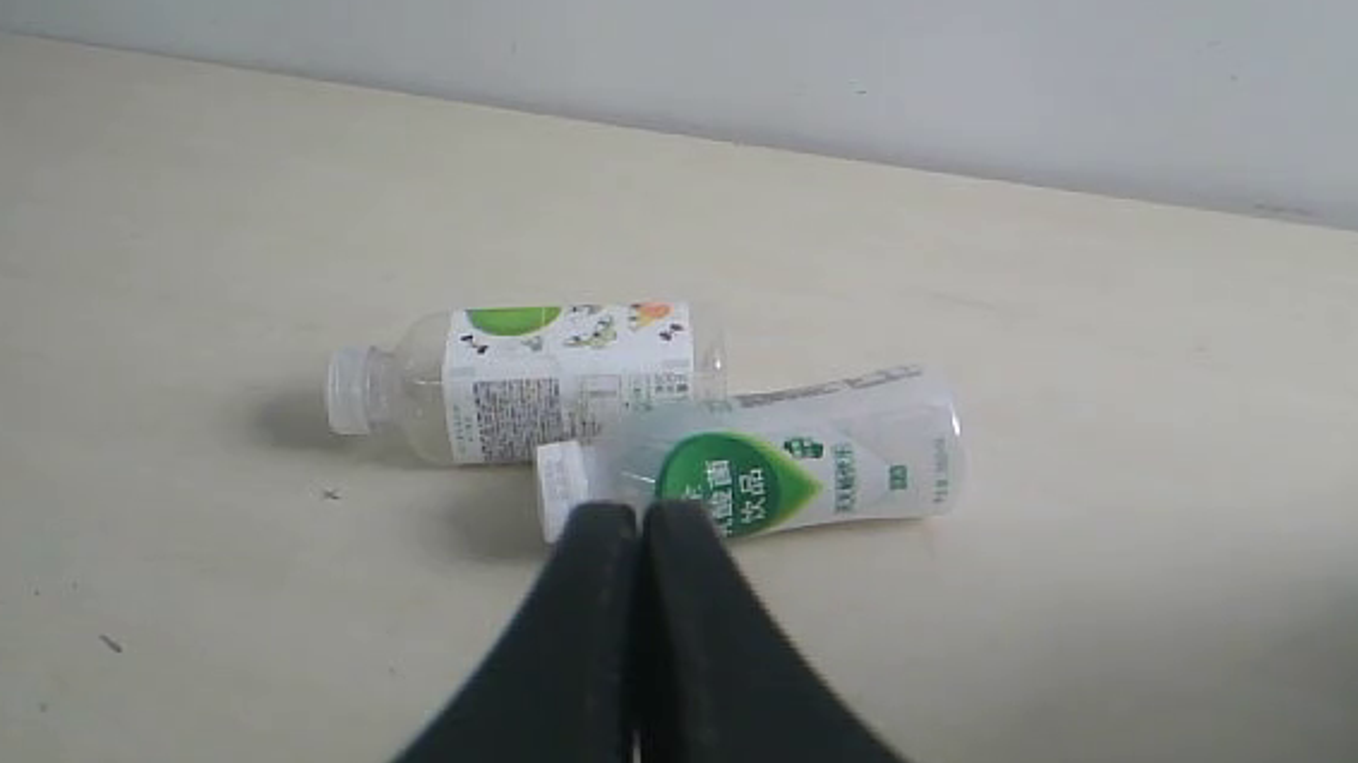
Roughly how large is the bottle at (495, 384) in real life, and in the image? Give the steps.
Actual span ≈ 18.3 cm
Endpoints: (326, 393), (724, 374)
Span in pixels = √((724 − 326)² + (393 − 374)²) = 398 px
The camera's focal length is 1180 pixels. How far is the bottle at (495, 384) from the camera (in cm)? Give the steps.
Depth = focal length × actual span / span in pixels = 1180 × 18.3 / 398 = 54.3 cm
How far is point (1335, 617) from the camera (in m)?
0.48
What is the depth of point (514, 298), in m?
0.68
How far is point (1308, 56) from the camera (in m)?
0.67
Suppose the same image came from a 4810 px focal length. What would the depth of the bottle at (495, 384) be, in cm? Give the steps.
Depth = focal length × actual span / span in pixels = 4810 × 18.3 / 398 = 221.2 cm
